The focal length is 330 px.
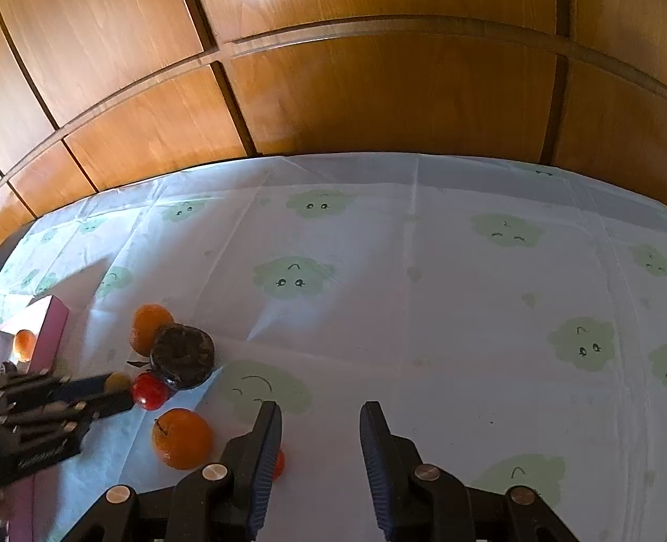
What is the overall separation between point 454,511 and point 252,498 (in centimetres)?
4.9

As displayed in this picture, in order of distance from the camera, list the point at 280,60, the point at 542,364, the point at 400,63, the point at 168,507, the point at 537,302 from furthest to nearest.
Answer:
1. the point at 280,60
2. the point at 400,63
3. the point at 537,302
4. the point at 542,364
5. the point at 168,507

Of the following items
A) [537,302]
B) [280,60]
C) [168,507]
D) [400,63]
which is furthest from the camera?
[280,60]

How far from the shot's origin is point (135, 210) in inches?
15.43

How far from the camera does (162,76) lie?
1.101 ft

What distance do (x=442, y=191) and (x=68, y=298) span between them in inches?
17.51

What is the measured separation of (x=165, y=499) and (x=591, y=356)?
0.849 ft

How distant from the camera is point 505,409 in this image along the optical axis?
0.167 metres

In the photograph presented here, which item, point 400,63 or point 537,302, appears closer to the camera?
point 537,302

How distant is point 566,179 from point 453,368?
0.936 feet

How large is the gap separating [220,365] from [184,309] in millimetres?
70

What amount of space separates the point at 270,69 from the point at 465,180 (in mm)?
249

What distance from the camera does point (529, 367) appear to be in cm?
18.0

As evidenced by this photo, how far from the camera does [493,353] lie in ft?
0.630

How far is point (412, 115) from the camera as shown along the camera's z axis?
0.335 m

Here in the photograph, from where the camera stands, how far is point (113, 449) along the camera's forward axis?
0.580ft

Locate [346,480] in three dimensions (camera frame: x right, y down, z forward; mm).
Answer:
(9, 116, 155)

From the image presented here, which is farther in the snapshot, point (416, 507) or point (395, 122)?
point (395, 122)

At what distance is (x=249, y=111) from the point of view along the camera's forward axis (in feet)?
1.222

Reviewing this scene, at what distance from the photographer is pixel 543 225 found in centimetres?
25.8

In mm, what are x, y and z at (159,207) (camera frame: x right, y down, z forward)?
(-223, -90, 376)

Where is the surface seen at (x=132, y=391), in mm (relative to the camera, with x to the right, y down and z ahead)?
(-148, 83, 193)

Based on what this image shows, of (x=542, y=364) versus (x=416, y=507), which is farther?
(x=542, y=364)
